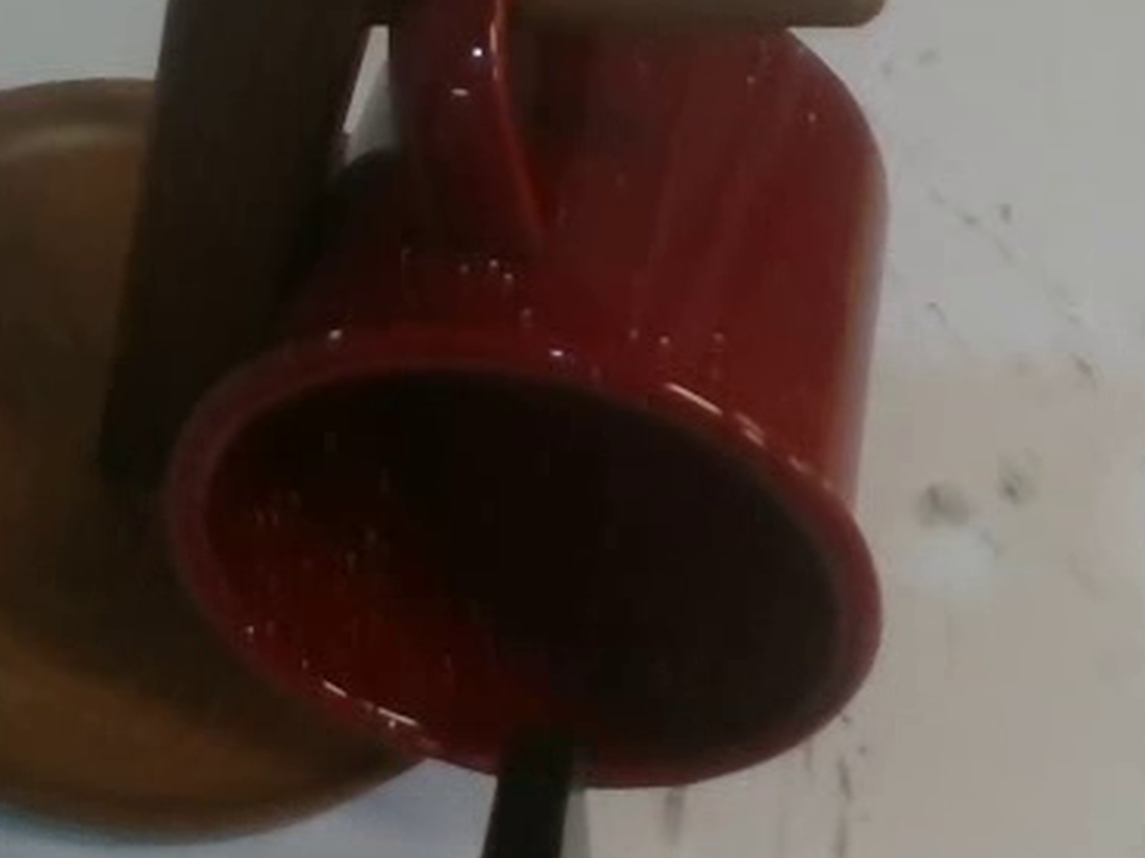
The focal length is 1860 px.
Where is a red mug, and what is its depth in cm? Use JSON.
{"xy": [529, 483], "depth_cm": 31.0}
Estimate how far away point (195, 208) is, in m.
0.26
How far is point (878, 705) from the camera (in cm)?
36.4
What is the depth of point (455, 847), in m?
0.32
